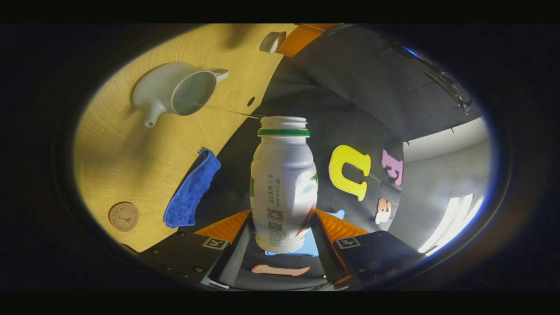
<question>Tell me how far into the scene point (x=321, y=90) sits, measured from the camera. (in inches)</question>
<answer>28.0 in.</answer>
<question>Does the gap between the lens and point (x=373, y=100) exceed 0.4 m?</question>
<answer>Yes.</answer>
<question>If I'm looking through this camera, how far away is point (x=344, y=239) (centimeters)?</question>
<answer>7.7 cm.</answer>
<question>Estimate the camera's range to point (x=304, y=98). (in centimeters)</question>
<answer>71.3 cm.</answer>
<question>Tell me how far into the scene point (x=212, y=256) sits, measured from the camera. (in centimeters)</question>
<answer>5.9 cm.</answer>
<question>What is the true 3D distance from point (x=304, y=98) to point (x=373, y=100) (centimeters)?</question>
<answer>50.0 cm.</answer>
